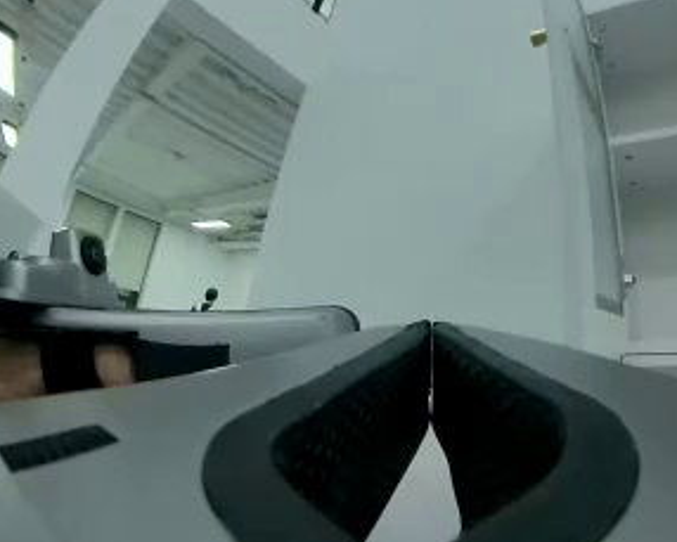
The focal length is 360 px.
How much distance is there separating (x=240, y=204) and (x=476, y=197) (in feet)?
13.607

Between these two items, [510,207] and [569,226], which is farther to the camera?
[510,207]

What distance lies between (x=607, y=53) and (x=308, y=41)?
1508 mm

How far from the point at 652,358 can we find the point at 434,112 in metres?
0.911

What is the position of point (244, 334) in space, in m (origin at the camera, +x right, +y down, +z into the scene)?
(-0.034, 0.024, 0.138)

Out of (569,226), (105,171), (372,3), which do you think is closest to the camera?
(569,226)

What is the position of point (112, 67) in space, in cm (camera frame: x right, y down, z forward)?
(-84.1, -63.8, 108.1)

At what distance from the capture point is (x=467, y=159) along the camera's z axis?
890 millimetres

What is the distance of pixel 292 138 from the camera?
1618 millimetres

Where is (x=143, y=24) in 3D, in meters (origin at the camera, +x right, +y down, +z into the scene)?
(-0.794, -0.841, 1.108)

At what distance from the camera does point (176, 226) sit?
21.978 ft

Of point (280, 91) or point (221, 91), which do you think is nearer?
point (280, 91)

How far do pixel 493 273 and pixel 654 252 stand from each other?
1.174 ft

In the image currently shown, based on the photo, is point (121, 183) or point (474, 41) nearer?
point (474, 41)

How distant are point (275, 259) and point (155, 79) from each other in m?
1.657

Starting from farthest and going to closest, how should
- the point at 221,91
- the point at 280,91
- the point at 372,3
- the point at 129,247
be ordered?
the point at 129,247 → the point at 221,91 → the point at 280,91 → the point at 372,3

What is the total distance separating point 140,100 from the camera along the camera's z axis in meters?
2.460

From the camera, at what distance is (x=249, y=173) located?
3627 millimetres

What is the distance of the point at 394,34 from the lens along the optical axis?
4.173ft

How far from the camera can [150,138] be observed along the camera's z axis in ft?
10.742

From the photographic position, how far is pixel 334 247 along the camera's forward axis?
3.949ft

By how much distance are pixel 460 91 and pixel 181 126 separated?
2653 mm

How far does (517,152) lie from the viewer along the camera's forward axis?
0.784m
